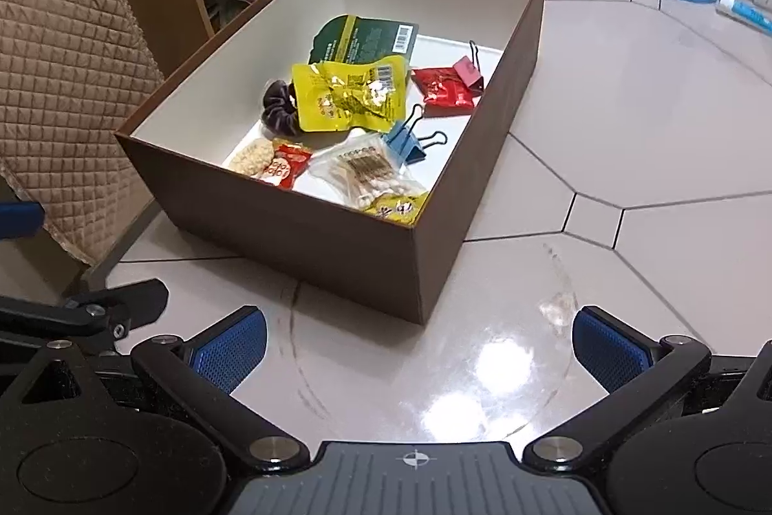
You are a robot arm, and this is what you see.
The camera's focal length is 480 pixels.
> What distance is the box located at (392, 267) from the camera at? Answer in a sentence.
The camera is 27.2 cm from the box located at (392, 267).
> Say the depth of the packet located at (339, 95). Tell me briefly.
Maybe 43.7 cm.
